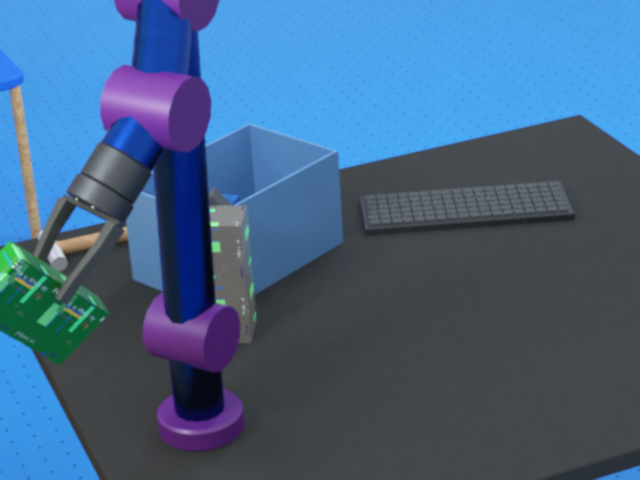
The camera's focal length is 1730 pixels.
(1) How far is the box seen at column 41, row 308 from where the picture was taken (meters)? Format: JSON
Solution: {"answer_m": 2.04}
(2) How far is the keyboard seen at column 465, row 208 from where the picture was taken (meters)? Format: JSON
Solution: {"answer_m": 2.97}
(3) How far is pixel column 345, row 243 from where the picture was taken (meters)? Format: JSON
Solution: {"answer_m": 2.92}
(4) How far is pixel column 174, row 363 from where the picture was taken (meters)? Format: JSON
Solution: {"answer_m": 2.36}
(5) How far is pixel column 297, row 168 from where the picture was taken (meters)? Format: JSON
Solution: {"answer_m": 2.92}
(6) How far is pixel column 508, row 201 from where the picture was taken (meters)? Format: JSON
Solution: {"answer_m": 2.98}
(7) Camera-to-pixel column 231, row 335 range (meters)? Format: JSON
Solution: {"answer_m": 2.36}
